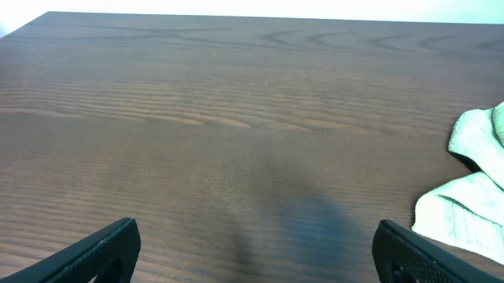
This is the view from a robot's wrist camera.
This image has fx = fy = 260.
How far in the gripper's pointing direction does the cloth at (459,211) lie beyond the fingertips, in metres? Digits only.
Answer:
0.115
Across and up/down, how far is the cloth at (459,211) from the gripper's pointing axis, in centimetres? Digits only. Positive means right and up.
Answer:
[19.4, -9.1]
